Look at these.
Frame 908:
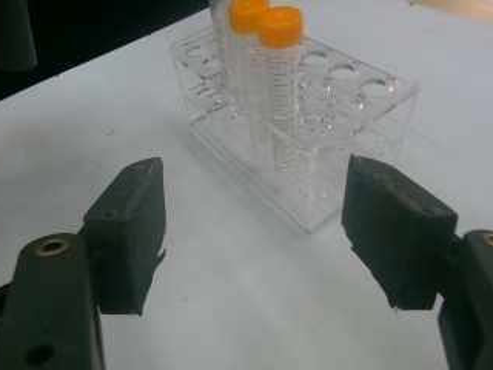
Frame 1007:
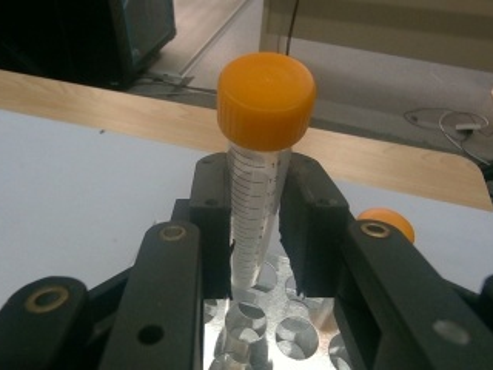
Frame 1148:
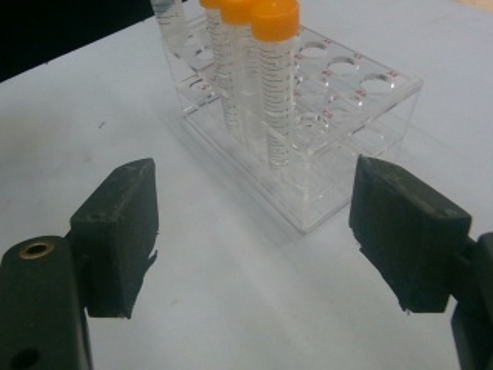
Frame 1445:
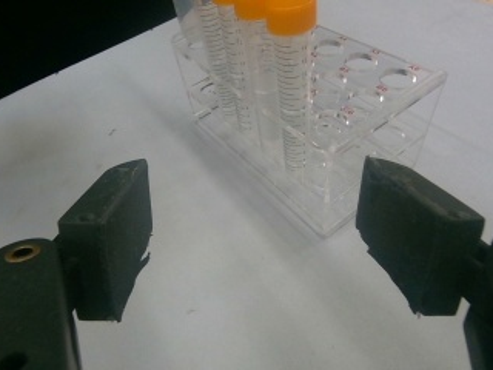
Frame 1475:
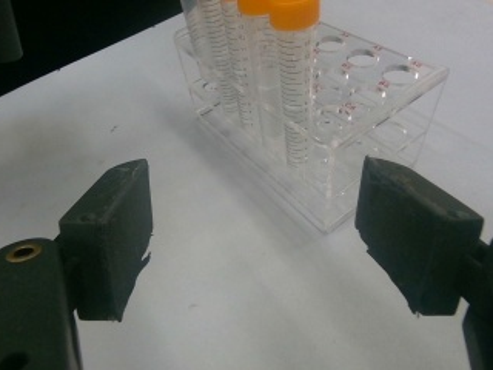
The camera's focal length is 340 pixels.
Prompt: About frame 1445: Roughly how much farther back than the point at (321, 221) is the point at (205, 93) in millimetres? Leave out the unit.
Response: 55

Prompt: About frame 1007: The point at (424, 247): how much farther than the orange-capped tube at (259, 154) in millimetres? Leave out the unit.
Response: 203

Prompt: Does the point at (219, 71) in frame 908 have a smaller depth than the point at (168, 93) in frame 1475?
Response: yes

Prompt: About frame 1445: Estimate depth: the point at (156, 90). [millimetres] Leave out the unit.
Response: 322

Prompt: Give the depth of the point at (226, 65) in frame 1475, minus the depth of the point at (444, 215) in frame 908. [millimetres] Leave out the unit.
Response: 130

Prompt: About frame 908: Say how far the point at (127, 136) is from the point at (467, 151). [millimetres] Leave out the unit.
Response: 273

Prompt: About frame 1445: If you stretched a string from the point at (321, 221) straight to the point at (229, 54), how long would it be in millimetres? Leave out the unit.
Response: 109

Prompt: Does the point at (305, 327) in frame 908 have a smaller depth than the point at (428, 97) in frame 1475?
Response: yes

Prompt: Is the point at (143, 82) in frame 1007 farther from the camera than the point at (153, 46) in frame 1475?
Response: yes

